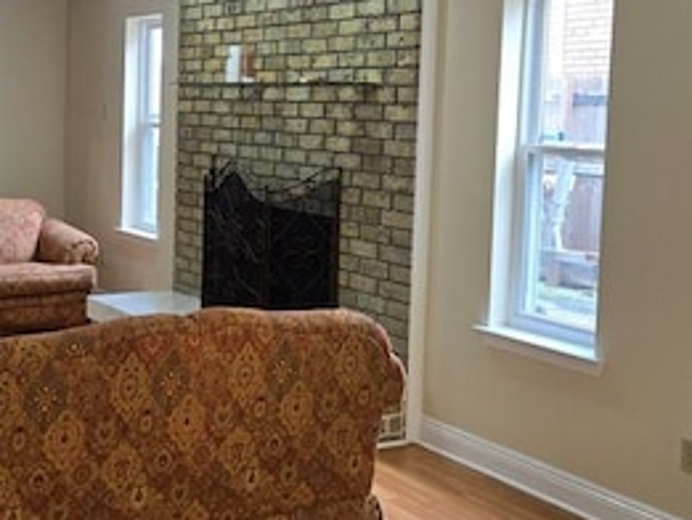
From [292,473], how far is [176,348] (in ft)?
2.02

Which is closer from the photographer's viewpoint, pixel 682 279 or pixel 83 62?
pixel 682 279

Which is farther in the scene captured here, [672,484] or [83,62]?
[83,62]

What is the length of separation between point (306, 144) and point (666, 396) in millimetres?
2304

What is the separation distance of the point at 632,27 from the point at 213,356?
1974 mm

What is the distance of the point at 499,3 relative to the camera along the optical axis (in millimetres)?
4626

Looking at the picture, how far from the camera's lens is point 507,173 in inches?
185

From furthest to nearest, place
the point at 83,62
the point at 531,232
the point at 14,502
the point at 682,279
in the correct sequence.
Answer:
the point at 83,62 > the point at 531,232 > the point at 682,279 > the point at 14,502

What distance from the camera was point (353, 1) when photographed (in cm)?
533

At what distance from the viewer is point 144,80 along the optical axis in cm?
765

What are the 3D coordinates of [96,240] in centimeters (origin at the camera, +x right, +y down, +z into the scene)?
(-179, -14, 804)

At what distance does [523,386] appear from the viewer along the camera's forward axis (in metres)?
4.68

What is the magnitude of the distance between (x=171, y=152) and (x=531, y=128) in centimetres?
293

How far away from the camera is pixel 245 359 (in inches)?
128

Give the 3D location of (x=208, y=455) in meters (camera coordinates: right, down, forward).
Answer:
(-0.40, 0.55, 3.25)

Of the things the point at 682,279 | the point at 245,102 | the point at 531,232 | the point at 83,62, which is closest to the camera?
the point at 682,279

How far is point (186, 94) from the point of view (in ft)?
22.0

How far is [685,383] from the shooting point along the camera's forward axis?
402 cm

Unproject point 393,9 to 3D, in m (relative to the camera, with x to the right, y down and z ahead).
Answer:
(0.21, -1.13, 5.10)

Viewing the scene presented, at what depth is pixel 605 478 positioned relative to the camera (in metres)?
4.34

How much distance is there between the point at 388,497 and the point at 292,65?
2336mm

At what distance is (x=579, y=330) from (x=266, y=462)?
65.7 inches

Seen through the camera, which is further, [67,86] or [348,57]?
[67,86]
